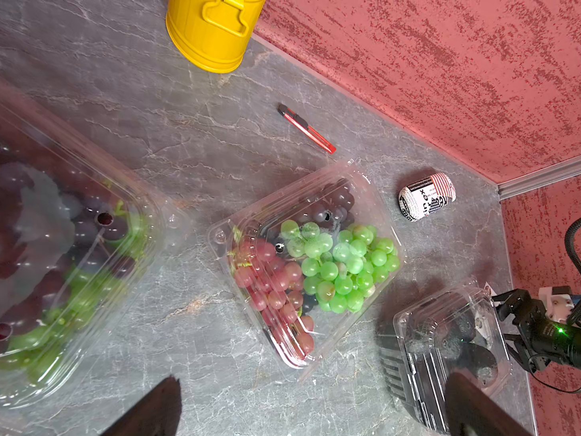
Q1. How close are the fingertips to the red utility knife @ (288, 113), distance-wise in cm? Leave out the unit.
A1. 35.0

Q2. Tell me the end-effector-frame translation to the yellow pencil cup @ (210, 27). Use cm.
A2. left by 10.6, up by 14.4 and forward by 27.7

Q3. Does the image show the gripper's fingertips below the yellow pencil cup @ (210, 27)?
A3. yes

